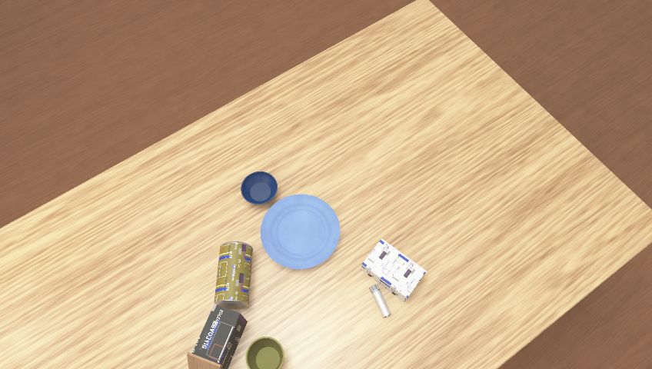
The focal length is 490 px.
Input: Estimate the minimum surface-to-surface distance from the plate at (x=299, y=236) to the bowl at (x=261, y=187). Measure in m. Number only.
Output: 0.01
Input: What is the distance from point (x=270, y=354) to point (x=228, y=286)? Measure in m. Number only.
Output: 0.15
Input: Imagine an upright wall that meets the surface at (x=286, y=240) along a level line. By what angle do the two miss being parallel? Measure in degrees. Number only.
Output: 90
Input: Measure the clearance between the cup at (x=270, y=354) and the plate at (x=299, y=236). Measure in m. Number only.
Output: 0.15
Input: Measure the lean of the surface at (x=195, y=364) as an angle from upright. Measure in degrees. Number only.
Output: 23
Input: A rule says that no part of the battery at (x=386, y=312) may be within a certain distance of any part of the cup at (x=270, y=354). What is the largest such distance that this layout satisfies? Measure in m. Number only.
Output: 0.20
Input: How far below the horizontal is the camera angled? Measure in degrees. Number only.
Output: 64
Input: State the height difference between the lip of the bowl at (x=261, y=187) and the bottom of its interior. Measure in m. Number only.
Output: 0.02
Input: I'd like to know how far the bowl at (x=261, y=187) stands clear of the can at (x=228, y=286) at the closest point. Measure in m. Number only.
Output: 0.09
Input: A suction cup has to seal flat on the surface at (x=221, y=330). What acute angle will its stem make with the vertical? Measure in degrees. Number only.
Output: 0
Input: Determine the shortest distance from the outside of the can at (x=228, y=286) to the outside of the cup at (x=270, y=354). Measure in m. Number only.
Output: 0.07
